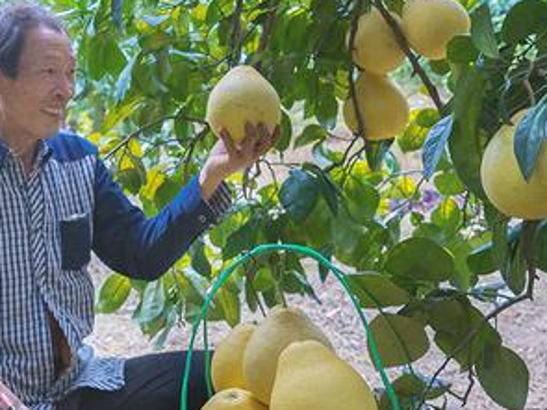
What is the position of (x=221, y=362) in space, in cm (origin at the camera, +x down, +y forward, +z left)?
(29, 218, 9)

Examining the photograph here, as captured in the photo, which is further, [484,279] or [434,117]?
[484,279]

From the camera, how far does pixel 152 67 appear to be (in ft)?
8.37

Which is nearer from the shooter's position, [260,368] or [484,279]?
[260,368]

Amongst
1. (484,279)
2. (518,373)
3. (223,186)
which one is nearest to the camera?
(518,373)

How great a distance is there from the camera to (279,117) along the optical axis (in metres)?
2.19

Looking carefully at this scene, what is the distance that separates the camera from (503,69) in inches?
62.3

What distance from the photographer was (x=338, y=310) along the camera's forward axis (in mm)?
4426

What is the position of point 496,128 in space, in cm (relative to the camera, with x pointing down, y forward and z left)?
(-10, 158, -30)

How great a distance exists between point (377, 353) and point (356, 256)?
47cm

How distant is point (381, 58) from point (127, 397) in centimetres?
89

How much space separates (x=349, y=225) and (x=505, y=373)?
1.81 feet

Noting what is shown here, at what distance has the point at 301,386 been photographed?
1.82 metres

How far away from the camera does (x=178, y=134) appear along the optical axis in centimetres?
266

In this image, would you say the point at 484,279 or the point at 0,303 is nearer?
the point at 0,303

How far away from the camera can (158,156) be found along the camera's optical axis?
2.92 metres

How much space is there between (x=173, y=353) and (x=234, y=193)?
1.49 feet

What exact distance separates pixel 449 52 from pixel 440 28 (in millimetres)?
523

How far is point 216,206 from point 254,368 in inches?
17.9

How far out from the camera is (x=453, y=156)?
1.55 meters

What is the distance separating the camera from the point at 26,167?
2445 mm

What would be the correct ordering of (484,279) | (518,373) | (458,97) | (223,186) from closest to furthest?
(458,97) < (518,373) < (223,186) < (484,279)

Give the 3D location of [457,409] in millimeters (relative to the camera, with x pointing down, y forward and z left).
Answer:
(554, 3217, -499)
